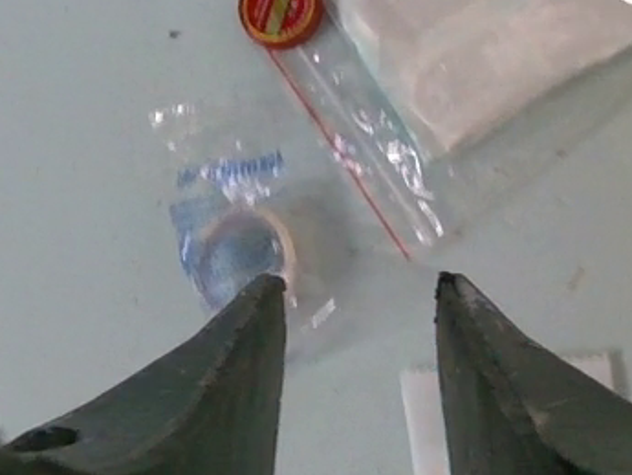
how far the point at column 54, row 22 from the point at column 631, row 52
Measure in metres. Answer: 0.186 meters.
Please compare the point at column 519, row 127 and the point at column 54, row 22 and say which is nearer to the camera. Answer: The point at column 519, row 127.
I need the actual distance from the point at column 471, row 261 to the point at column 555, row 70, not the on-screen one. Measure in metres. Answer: 0.060 meters.
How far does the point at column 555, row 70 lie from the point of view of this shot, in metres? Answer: 0.220 meters.
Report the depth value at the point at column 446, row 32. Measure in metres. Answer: 0.230 meters.
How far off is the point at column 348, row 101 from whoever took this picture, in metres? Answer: 0.240 meters.
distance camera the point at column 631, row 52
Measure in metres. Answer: 0.219 meters.
